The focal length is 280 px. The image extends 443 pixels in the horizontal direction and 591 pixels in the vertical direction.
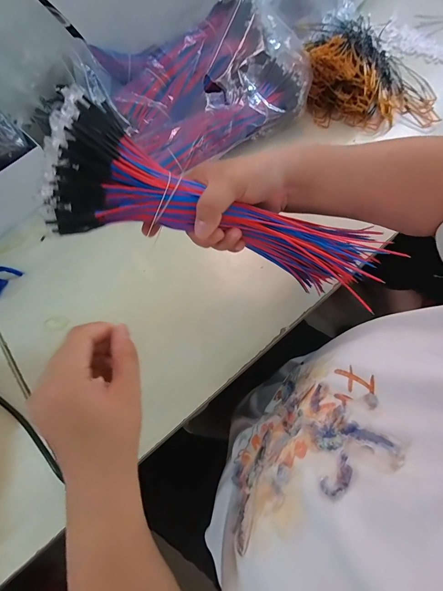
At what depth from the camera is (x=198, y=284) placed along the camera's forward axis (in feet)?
1.578

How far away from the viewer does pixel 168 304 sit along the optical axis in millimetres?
468

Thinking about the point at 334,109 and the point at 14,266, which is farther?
the point at 334,109

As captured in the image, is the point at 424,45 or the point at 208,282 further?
the point at 424,45

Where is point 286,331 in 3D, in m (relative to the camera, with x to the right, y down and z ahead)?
(0.087, 0.048, 0.367)

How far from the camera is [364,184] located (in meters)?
0.268

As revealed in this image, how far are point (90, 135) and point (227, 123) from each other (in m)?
0.323

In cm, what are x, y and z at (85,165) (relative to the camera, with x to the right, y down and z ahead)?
(-10.1, -9.7, 20.5)

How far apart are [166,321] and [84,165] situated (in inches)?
11.51

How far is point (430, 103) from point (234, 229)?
0.550 m

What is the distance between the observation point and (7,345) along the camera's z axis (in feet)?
1.240

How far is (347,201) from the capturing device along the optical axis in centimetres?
28.5

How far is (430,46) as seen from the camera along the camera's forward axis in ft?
1.927

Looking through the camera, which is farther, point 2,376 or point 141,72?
point 141,72

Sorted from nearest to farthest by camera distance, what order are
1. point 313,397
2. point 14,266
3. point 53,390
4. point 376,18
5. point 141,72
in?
point 53,390
point 313,397
point 14,266
point 141,72
point 376,18

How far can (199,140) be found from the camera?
44.7cm

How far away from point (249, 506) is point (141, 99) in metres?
0.589

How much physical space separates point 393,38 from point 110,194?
0.782m

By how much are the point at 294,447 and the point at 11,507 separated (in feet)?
1.174

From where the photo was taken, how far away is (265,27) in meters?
0.486

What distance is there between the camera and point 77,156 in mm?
201

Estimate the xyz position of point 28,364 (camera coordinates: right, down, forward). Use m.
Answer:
(-0.255, 0.091, 0.364)

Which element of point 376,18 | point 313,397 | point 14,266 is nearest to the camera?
point 313,397
